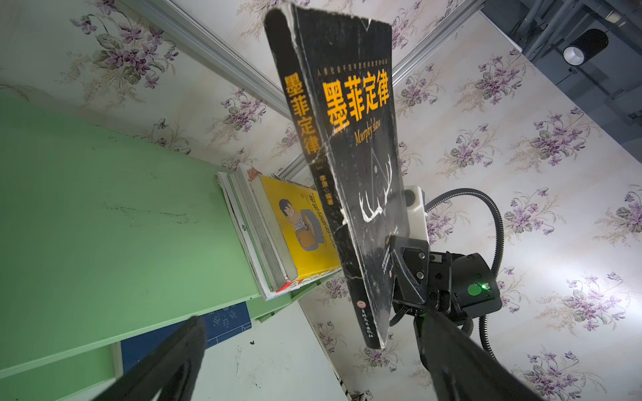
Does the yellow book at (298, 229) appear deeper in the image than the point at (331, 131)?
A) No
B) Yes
B) Yes
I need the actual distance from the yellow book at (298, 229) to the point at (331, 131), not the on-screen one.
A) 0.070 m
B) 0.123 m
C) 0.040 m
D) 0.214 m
D) 0.214 m
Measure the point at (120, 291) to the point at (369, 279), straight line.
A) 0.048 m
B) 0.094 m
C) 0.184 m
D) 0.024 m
C) 0.184 m
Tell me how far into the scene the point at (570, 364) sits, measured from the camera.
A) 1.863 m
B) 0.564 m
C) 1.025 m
B) 0.564 m
